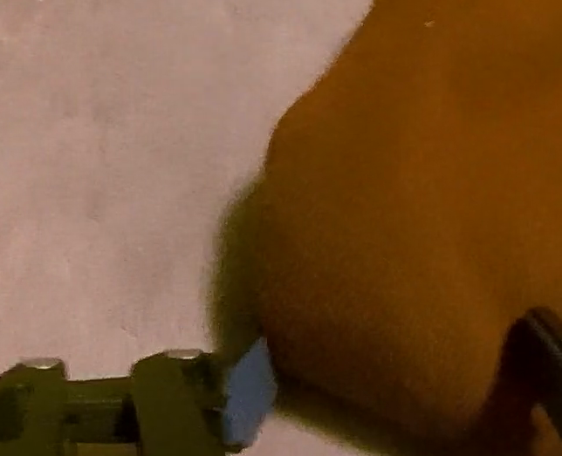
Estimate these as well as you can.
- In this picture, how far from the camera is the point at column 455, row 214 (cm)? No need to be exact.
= 14
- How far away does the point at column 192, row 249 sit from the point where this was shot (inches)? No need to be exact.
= 7
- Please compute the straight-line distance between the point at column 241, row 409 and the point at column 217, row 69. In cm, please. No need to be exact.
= 13
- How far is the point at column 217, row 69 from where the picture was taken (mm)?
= 208
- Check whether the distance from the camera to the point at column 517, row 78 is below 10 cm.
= Nope.
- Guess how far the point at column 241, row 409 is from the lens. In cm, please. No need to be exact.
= 11
